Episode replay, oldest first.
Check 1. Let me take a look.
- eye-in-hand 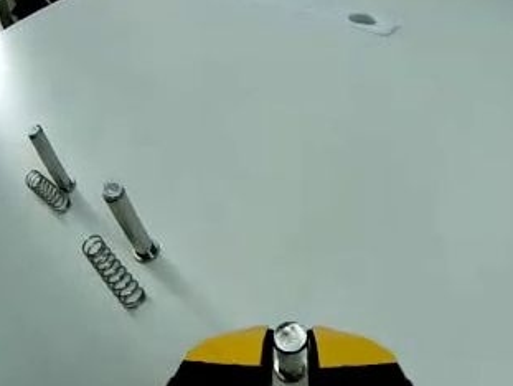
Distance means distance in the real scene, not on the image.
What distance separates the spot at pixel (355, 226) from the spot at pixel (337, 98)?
0.137 m
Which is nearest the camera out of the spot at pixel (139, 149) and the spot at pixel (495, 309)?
the spot at pixel (495, 309)
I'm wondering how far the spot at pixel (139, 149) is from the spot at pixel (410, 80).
0.264 m
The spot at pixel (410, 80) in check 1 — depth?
0.313 m
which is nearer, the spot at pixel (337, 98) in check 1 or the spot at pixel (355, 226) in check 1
the spot at pixel (355, 226) in check 1
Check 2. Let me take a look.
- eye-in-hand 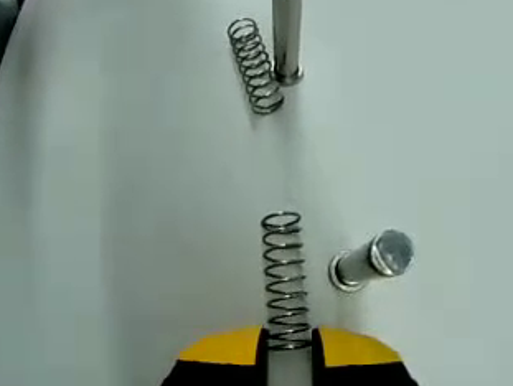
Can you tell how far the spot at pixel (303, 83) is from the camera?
0.164 m
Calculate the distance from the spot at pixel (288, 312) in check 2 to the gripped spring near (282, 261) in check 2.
0.021 m
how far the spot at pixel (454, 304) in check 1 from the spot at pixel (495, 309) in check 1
0.028 m
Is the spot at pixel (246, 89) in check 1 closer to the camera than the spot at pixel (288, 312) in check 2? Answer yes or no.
no
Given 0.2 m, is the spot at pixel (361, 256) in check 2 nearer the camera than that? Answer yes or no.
yes
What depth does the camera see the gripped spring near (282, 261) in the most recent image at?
0.139 m
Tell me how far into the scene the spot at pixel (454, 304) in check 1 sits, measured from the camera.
0.168 m
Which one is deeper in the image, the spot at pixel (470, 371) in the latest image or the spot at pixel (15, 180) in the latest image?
the spot at pixel (15, 180) in the latest image
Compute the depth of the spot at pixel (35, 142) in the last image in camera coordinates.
0.166 m
